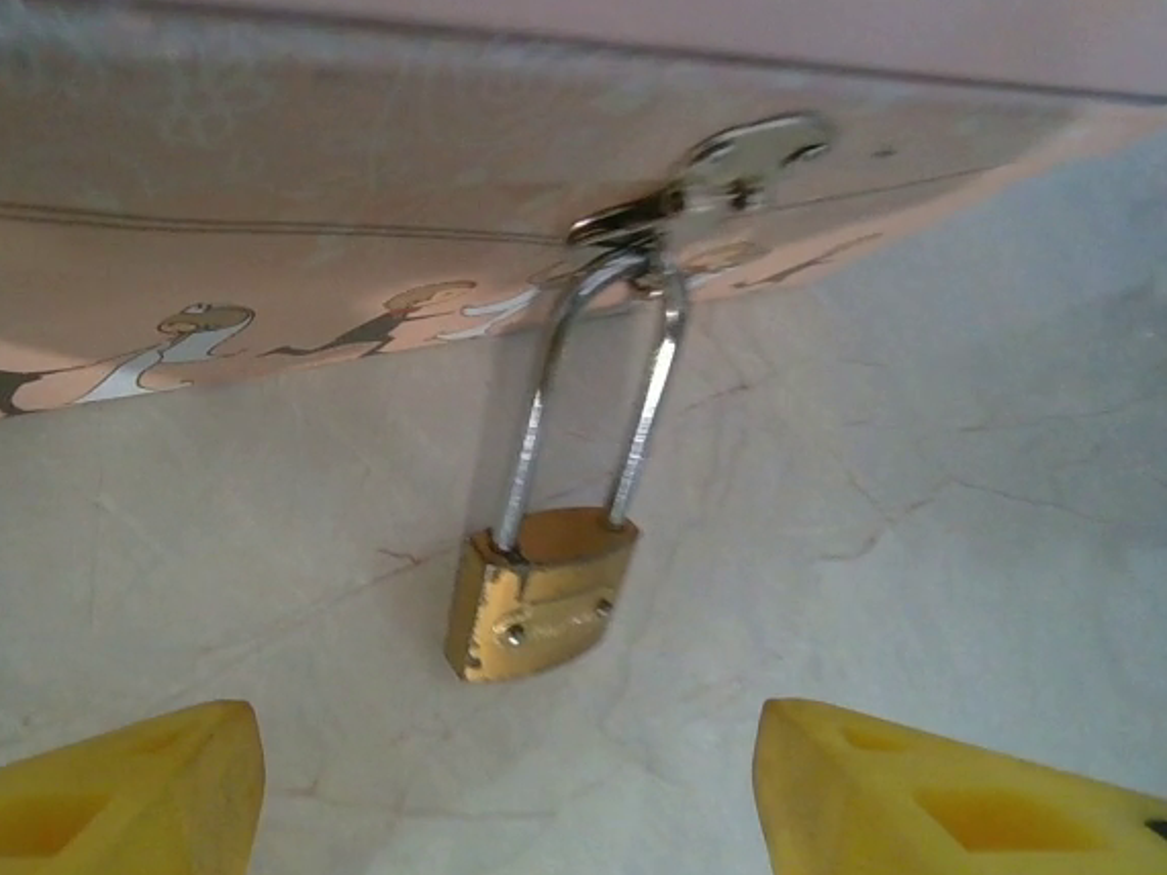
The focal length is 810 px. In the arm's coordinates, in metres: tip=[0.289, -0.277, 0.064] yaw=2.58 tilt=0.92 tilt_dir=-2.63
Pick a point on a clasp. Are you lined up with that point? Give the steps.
Clasp: at (738, 154)
Spot straight below the gripper: (363, 735)
Error right in the image ~ 0.008 m
Error up in the image ~ 0.061 m
Image right, in the arm's axes = (cos(yaw), sin(yaw)) = (cos(2.58), sin(2.58)) = (-0.846, 0.533)
Image up, in the arm's axes = (-sin(yaw), cos(yaw)) = (-0.533, -0.846)
Move = error right * image right + error up * image up = 0.008 * (-0.846, 0.533) + 0.061 * (-0.533, -0.846) = (-0.039, -0.047) m
New position = tip + move = (0.289, -0.277) + (-0.039, -0.047) = (0.250, -0.324) m
Length of the move = sqrt((-0.039)**2 + (-0.047)**2) = 0.061 m
Lined up (within 0.02 m)? 0.061 >= 0.02, so no
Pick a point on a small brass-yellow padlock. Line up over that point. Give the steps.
Small brass-yellow padlock: at (544, 600)
Spot straight below the gripper: (363, 735)
Error right in the image ~ 0.021 m
Error up in the image ~ 0.020 m
Image right, in the arm's axes = (cos(yaw), sin(yaw)) = (cos(2.58), sin(2.58)) = (-0.846, 0.533)
Image up, in the arm's axes = (-sin(yaw), cos(yaw)) = (-0.533, -0.846)
Move = error right * image right + error up * image up = 0.021 * (-0.846, 0.533) + 0.020 * (-0.533, -0.846) = (-0.028, -0.006) m
New position = tip + move = (0.289, -0.277) + (-0.028, -0.006) = (0.261, -0.283) m
Length of the move = sqrt((-0.028)**2 + (-0.006)**2) = 0.029 m
Lined up before the move (within 0.02 m)? 0.029 >= 0.02, so no
